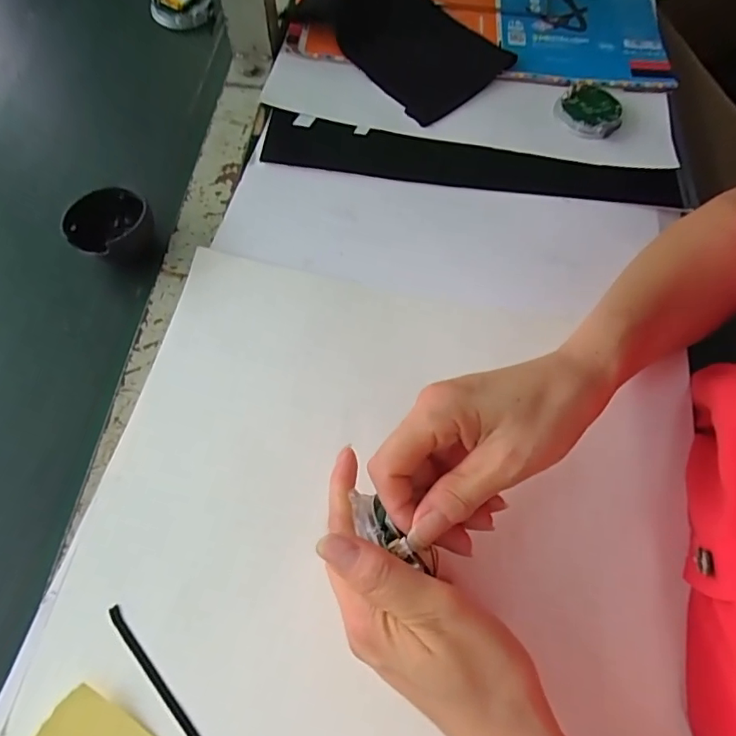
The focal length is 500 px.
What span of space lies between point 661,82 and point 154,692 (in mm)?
623

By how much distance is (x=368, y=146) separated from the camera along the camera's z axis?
0.432m

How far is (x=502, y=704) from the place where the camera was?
0.663ft

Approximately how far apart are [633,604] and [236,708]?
234mm

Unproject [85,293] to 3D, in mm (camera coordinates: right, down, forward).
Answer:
(-214, -56, 375)

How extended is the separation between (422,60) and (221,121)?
0.234 metres

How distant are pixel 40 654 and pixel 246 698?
0.112m

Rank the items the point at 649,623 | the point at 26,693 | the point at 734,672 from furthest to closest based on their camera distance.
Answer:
1. the point at 649,623
2. the point at 26,693
3. the point at 734,672

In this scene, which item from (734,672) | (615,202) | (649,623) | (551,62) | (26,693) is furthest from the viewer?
(551,62)

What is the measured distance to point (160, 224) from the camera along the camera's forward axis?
0.397m

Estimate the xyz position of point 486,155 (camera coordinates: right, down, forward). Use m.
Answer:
(0.105, -0.188, 0.439)

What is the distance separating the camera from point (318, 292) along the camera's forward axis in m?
0.377

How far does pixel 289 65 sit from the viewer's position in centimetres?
47.2

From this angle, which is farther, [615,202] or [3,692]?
[615,202]

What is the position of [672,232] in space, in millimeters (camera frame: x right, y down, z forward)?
(213, -95, 347)

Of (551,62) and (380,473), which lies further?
(551,62)

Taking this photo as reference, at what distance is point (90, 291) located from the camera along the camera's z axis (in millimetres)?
376

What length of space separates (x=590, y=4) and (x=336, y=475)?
1.907 feet

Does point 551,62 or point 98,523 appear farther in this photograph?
point 551,62

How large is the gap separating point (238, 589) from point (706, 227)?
38.9cm

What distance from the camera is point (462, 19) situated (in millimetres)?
516

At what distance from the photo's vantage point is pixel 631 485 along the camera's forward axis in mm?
308

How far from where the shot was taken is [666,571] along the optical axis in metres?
0.295
